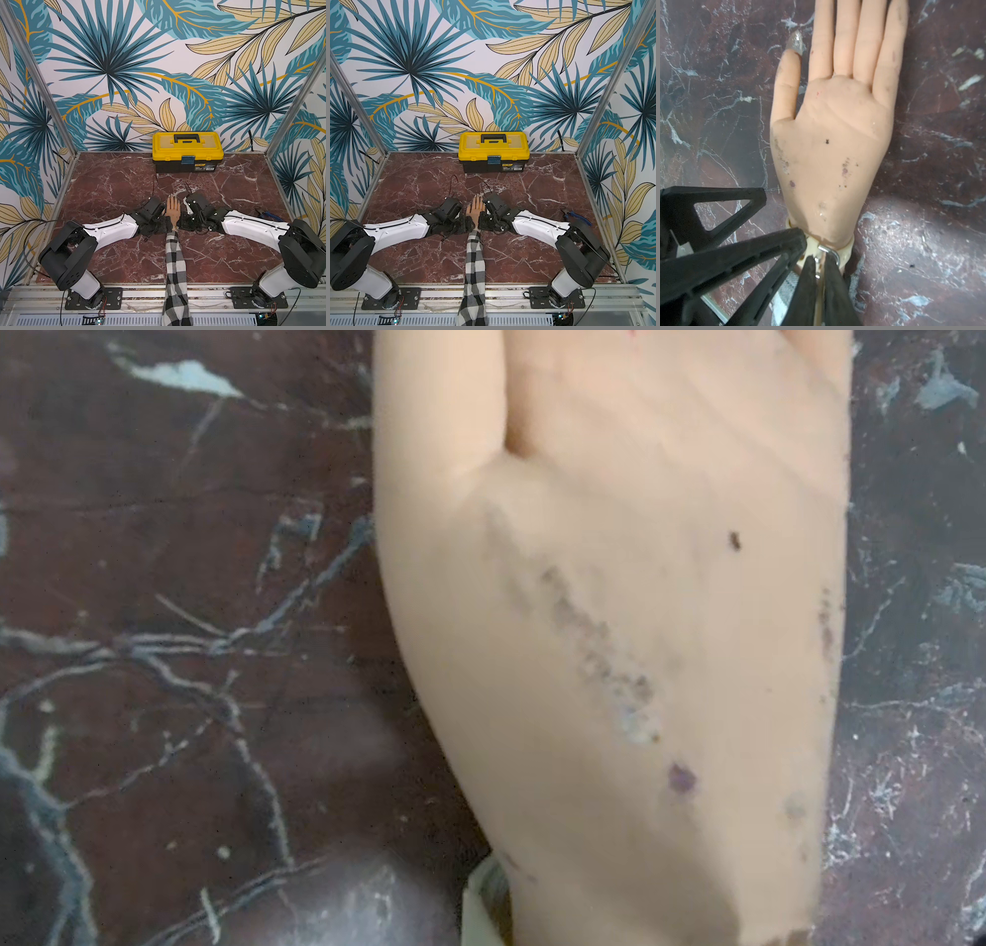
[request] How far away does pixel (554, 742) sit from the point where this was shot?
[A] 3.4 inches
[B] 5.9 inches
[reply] A
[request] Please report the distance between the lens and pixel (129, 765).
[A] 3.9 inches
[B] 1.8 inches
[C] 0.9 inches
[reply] A
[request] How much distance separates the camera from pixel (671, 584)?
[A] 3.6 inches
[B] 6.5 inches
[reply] A
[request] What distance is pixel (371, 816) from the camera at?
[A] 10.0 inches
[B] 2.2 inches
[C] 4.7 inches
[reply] C
